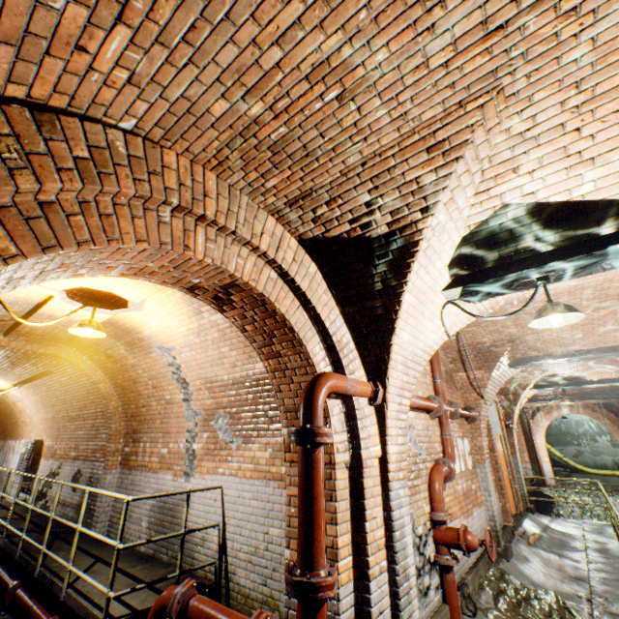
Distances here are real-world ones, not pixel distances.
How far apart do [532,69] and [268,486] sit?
16.6 ft

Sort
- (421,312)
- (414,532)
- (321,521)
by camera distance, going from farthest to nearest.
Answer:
1. (414,532)
2. (421,312)
3. (321,521)

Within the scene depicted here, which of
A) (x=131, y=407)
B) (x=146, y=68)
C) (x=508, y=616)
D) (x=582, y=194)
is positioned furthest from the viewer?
(x=131, y=407)

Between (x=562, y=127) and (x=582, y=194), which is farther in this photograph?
(x=582, y=194)

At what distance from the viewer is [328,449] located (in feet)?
10.4

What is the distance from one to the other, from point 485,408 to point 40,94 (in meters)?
8.87

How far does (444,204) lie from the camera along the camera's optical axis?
2.67 meters

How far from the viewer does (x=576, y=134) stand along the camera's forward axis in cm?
219

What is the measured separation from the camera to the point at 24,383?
33.7 ft

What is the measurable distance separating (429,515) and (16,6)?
5.92 metres

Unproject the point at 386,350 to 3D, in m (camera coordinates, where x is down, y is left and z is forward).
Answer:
(0.47, -0.88, 3.55)

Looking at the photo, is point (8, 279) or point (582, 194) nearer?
point (8, 279)

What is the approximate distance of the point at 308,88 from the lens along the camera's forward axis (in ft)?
6.48

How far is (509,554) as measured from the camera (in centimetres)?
639

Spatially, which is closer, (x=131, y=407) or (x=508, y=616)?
(x=508, y=616)

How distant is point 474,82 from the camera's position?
76.5 inches

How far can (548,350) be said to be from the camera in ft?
22.1

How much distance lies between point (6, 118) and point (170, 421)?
5.83 metres

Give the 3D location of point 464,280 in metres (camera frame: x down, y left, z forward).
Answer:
(-0.32, -1.75, 3.50)

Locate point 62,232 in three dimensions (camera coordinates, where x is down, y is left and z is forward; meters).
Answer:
(-0.42, 1.34, 1.68)

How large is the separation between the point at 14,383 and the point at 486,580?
14.4m

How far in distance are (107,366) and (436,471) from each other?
6.99 metres

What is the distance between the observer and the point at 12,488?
1077 cm
